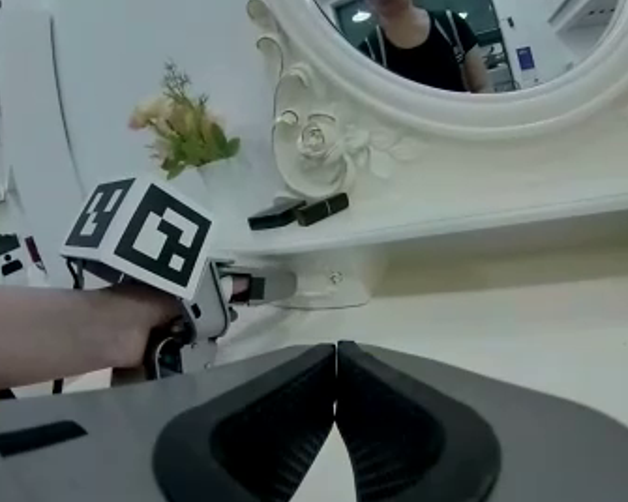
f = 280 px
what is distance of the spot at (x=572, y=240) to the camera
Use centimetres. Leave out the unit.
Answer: 24.7
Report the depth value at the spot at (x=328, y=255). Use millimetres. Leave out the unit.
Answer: 289
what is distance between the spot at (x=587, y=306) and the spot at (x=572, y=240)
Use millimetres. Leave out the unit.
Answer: 109
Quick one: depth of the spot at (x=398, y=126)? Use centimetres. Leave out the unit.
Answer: 30.2
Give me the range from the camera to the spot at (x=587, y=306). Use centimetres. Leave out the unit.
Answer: 17.9
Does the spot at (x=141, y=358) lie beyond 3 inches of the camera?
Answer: yes
